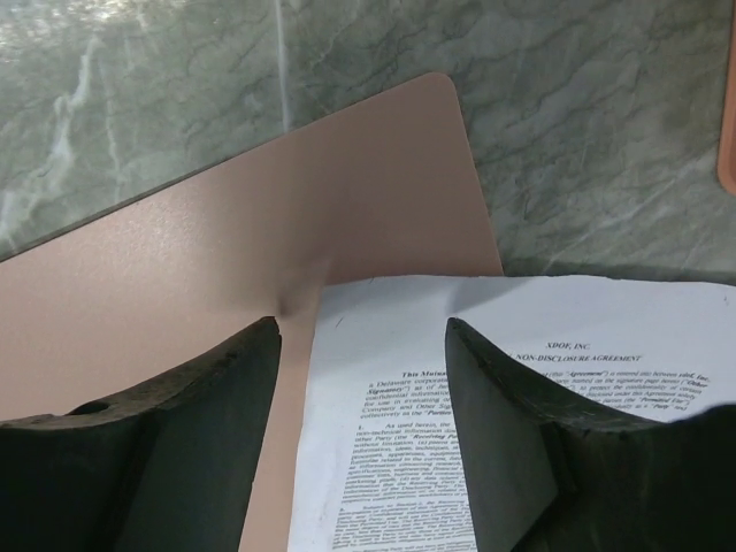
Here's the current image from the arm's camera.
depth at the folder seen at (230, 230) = 13.8 cm
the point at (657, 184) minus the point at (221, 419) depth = 5.6 cm
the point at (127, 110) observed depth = 11.6 cm
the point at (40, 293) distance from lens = 14.1 cm
